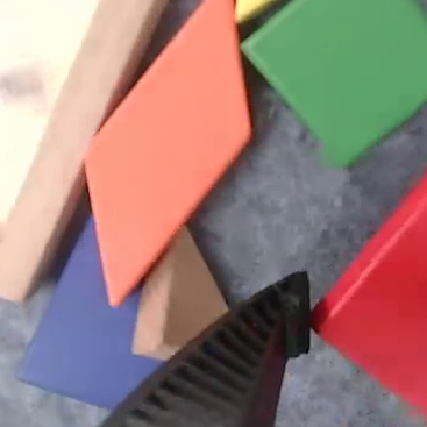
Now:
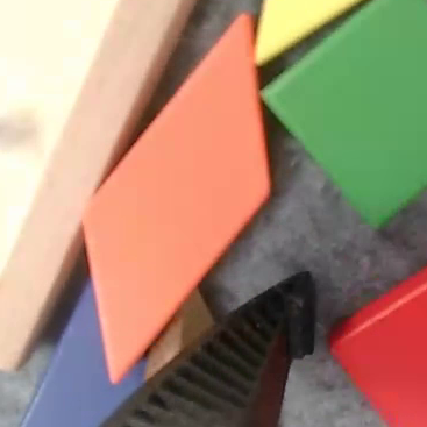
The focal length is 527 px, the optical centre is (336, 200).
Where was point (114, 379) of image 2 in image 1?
[113, 304]
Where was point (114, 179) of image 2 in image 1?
[112, 123]
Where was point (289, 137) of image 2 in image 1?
[267, 87]
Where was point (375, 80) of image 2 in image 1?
[340, 34]
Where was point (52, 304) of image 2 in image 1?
[56, 243]
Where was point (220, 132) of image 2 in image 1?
[205, 81]
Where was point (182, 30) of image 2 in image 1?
out of view
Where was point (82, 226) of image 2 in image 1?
[83, 166]
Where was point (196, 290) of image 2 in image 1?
[185, 230]
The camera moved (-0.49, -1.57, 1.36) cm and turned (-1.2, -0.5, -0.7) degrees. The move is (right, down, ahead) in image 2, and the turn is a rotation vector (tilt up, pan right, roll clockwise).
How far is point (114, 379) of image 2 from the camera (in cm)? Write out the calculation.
Same point in image 1: (113, 304)
Lens distortion: small
Corrected for the turn = (113, 304) rotated by (1.2, 0.5, 0.7) degrees = (118, 290)
Parallax in y = 290 − 379 = -89 px
Pixels from centre = 290 − 200 = 90 px
Depth = (focal length × move down − pixels from centre × move ahead) / parallax = (527 × (-1.57) − 90 × 1.36) / (-89) = (-827.39 − 122.4) / (-89) = -949.79 / (-89) = 10.7 cm
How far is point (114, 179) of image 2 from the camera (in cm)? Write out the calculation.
Same point in image 1: (112, 123)
Lens distortion: small
Corrected for the turn = (112, 123) rotated by (1.2, 0.5, 0.7) degrees = (118, 109)
Parallax in y = 109 − 179 = -70 px
Pixels from centre = 109 − 200 = -91 px
Depth = (focal length × move down − pixels from centre × move ahead) / parallax = (527 × (-1.57) − (-91) × 1.36) / (-70) = (-827.39 − (-123.76)) / (-70) = -703.63 / (-70) = 10.1 cm
